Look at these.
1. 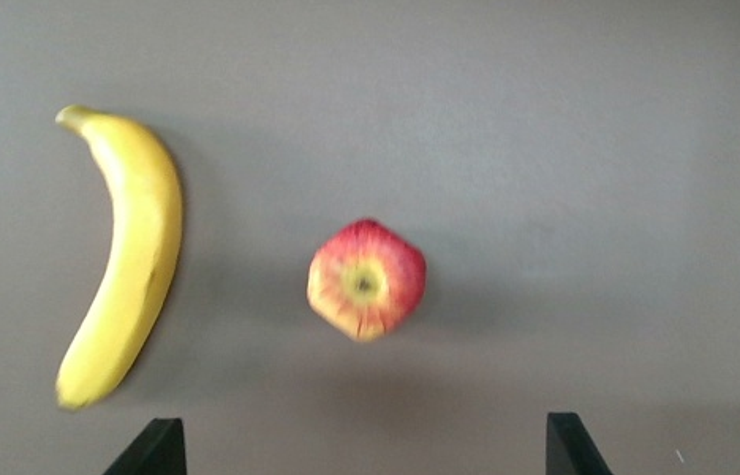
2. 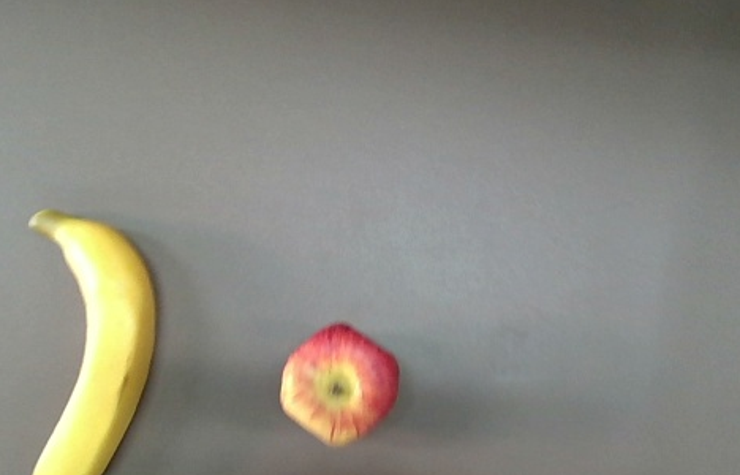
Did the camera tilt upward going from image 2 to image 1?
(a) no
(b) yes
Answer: a
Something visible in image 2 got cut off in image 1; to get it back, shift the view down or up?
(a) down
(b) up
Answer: b
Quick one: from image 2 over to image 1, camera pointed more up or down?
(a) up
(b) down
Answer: b
